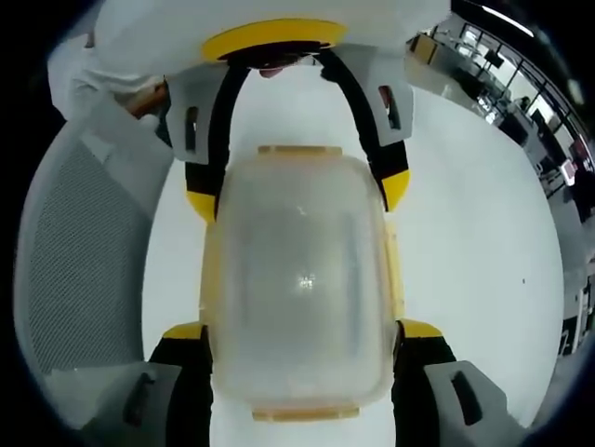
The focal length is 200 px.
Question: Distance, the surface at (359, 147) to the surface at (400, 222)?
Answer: ~11.3 cm

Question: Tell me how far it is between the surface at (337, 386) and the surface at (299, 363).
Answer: ~3.8 cm

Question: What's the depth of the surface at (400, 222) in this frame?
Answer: ~20.3 cm

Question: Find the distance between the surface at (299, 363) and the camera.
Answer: ~12.7 cm

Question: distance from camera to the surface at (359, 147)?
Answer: ~24.0 cm

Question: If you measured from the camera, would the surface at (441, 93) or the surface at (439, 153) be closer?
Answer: the surface at (439, 153)

